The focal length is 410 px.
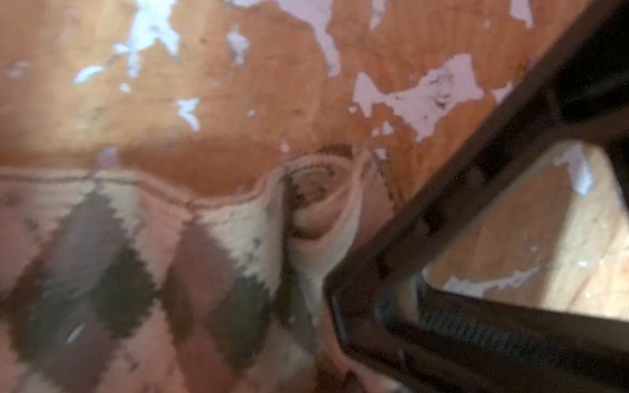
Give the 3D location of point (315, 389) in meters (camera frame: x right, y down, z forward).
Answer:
(0.001, 0.042, 0.104)

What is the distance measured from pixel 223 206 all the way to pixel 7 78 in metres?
0.046

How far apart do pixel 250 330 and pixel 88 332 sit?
0.032m

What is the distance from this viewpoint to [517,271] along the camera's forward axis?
10.7 cm

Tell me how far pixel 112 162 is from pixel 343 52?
52 millimetres

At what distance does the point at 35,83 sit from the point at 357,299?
0.072 m

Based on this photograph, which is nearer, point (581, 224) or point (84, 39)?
point (84, 39)

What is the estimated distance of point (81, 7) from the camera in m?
0.084

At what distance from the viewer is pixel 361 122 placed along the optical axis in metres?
0.094

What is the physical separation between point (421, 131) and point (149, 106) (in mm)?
59

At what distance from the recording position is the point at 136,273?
0.092 m

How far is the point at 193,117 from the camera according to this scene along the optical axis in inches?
3.54

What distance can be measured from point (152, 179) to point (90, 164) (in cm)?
1.2

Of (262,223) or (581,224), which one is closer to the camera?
(262,223)

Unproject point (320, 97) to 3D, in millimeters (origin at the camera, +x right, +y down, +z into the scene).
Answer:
(2, -21, 92)

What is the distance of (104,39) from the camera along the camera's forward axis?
0.280 feet

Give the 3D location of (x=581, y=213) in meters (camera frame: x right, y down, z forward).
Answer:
(0.074, 0.005, 0.106)

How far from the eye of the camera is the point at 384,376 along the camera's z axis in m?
0.085

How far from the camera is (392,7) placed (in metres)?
0.089

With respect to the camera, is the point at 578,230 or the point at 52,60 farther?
the point at 578,230

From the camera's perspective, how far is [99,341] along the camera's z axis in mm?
95
